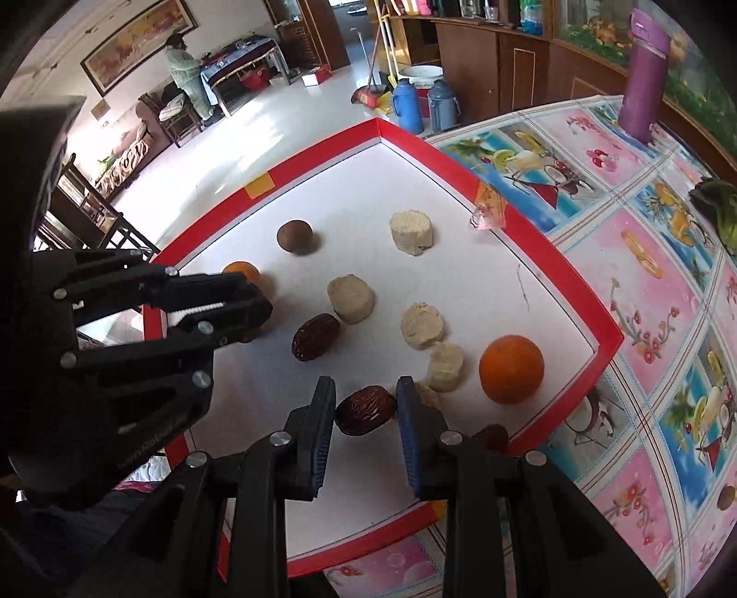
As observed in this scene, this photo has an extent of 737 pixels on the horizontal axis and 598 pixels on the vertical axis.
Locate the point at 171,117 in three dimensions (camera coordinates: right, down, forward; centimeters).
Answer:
(-221.8, -221.9, 208.3)

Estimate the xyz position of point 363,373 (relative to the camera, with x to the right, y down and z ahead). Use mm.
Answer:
(-1, 34, 153)

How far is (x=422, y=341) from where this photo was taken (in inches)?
5.57

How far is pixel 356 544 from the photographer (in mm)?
103

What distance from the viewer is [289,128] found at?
1.85 m

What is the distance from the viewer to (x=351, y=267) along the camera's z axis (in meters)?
0.18

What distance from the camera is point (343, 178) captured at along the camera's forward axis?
225mm

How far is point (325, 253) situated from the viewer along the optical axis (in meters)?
0.19

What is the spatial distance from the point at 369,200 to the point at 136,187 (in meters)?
3.93

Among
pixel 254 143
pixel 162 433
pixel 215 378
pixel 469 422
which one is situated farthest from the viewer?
pixel 254 143

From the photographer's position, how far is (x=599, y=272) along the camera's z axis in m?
0.16

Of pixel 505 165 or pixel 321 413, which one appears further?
pixel 505 165

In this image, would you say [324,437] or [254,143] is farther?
[254,143]

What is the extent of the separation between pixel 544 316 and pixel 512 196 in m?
0.11

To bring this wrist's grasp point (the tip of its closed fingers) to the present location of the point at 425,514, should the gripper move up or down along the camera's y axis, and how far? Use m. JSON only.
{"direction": "down", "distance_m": 0.056}

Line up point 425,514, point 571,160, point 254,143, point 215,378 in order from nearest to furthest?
1. point 425,514
2. point 215,378
3. point 571,160
4. point 254,143

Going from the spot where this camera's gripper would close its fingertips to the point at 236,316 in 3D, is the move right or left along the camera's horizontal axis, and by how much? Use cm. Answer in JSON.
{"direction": "left", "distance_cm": 6.3}

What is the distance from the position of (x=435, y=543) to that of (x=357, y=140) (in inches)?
12.17

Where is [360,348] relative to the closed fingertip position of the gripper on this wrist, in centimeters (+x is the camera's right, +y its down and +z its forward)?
(-0.4, -1.5, 3.1)

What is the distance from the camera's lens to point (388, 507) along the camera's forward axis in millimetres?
121

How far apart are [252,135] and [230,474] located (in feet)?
8.66

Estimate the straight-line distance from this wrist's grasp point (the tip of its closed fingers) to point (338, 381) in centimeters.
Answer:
3.0

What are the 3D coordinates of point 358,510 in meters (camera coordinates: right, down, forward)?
(-0.004, 0.105, 0.123)

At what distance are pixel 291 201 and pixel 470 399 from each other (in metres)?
0.21

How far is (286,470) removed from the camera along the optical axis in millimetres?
67

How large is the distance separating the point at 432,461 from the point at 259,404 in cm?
12.0

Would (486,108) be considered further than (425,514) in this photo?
Yes
